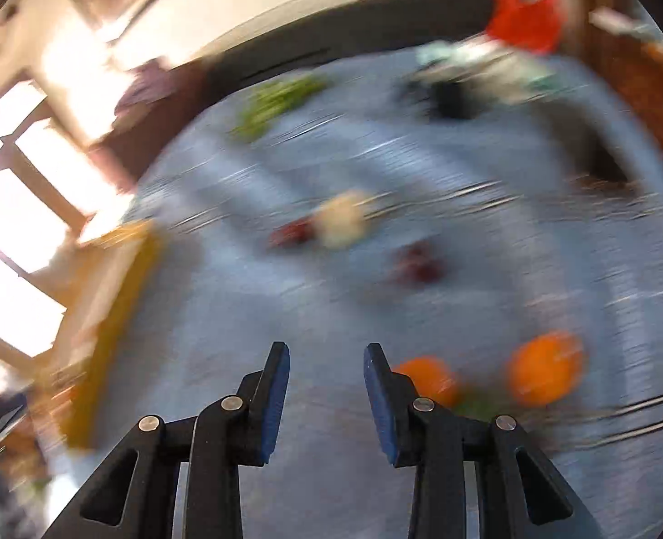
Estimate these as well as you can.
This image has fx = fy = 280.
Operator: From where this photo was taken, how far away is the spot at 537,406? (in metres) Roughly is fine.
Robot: I'd say 0.10 m.
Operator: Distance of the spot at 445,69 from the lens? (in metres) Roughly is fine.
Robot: Depth: 0.21 m.
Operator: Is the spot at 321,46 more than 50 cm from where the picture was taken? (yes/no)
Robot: yes
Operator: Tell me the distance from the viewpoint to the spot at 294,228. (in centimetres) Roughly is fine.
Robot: The spot at 294,228 sits about 22 cm away.
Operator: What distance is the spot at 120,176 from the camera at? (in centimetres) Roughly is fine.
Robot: 106 cm, roughly.
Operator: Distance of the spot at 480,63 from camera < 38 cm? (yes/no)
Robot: yes
